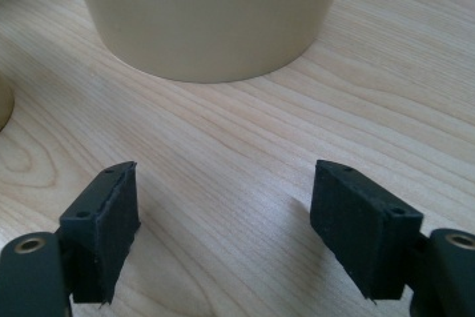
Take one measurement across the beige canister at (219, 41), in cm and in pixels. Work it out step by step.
True span ≈ 10.5 cm
Opposite edges: (104, 41), (312, 41)
Span in the image = 312 − 104 = 208 px
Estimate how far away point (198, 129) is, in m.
0.13
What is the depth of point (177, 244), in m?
0.10
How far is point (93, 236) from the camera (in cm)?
6.2
